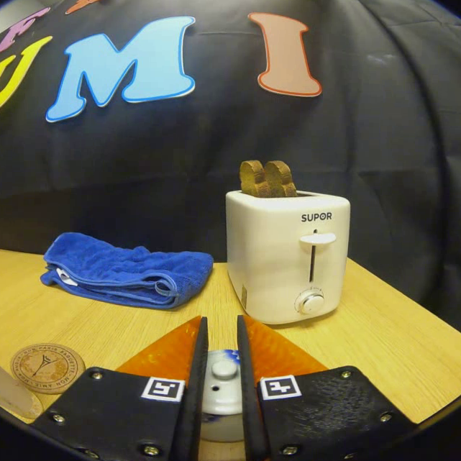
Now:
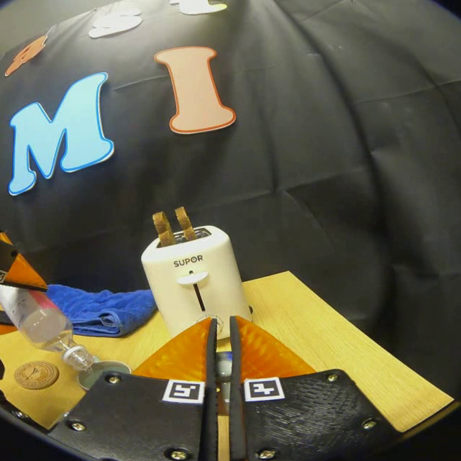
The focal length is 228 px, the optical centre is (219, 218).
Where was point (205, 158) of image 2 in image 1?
[285, 122]
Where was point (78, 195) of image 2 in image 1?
[135, 131]
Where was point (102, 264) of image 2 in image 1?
[144, 216]
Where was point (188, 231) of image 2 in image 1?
[288, 187]
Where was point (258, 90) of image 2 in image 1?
[345, 72]
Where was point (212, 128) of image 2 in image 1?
[299, 94]
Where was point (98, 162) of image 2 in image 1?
[172, 96]
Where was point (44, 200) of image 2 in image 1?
[89, 131]
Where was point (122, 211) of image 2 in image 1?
[187, 158]
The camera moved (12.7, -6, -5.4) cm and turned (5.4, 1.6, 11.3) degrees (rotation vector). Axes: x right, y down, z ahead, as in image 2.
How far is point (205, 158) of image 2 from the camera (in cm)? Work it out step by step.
Match in image 1: (285, 122)
Lens distortion: too large to triangulate
Estimated depth ~ 52.1 cm
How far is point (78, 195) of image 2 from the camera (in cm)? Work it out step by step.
Match in image 1: (135, 131)
Lens distortion: too large to triangulate
Estimated depth ~ 46.9 cm
